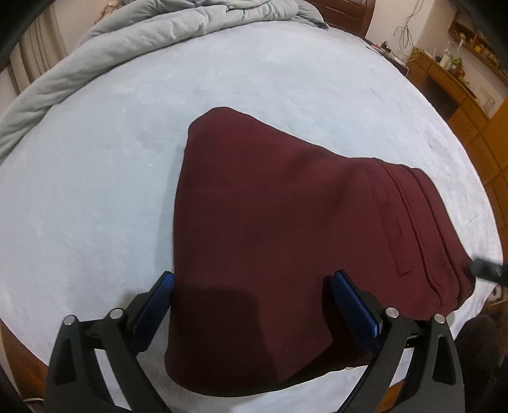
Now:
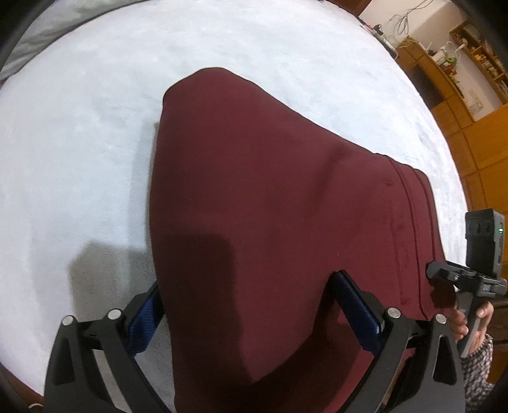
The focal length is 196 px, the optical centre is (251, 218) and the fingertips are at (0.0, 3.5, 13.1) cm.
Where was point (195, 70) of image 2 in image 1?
[208, 109]
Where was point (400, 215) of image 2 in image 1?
[394, 212]
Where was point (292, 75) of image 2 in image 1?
[299, 105]
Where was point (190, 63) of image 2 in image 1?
[211, 103]
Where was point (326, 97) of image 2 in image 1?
[329, 120]
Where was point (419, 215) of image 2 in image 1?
[417, 211]
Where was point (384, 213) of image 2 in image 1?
[377, 212]
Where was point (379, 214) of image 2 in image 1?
[372, 214]
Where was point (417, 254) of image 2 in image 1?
[420, 250]
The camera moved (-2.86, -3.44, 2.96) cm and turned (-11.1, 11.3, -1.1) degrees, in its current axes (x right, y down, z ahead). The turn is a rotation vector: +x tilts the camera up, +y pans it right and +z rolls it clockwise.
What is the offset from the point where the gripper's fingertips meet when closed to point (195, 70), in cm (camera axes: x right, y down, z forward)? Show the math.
Same point in image 1: (208, 109)
Lens distortion: too large to triangulate
Estimated depth: about 15.4 cm
Right of the camera: about -5.9 cm
Down from the camera: about -15.3 cm
From the fingertips = (right, down, depth) - fingertips = (-5.9, -15.3, 15.4) - (0.0, 3.5, 13.1) = (-5.9, -18.8, 2.3) cm
Between the fingers? no
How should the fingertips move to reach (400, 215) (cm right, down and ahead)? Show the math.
Same point in image 1: (394, 212)
Lens distortion: too large to triangulate
Estimated depth: about 14.4 cm
Right of the camera: about 13.9 cm
Down from the camera: about -0.3 cm
From the fingertips = (right, down, depth) - fingertips = (13.9, -0.3, 14.4) - (0.0, 3.5, 13.1) = (13.9, -3.8, 1.3) cm
Between the fingers? no
